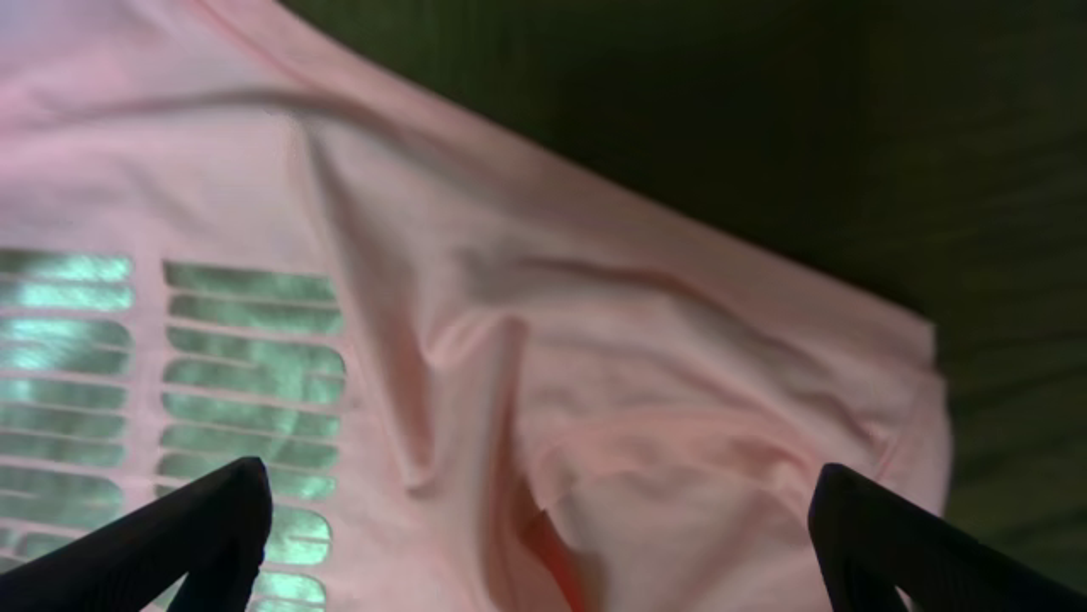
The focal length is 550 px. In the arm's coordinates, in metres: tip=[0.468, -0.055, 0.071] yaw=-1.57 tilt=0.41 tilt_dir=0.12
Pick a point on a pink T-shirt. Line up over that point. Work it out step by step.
Pink T-shirt: at (546, 390)
Where the gripper would land: (552, 410)
Offset right in the image: about -0.002 m
Offset up in the image: about 0.006 m
Image right, in the arm's axes = (cos(yaw), sin(yaw)) = (cos(-1.57), sin(-1.57)) = (0.001, -1.000)
Image up, in the arm's axes = (-sin(yaw), cos(yaw)) = (1.000, 0.001)
Move = offset right * image right + offset up * image up = -0.002 * (0.001, -1.000) + 0.006 * (1.000, 0.001) = (0.006, 0.002) m
Target = tip + move = (0.468, -0.055) + (0.006, 0.002) = (0.474, -0.053) m
Length of the move = sqrt(0.006^2 + 0.002^2) = 0.006 m
Lined up already (within 0.02 m)? 0.006 < 0.02, so yes
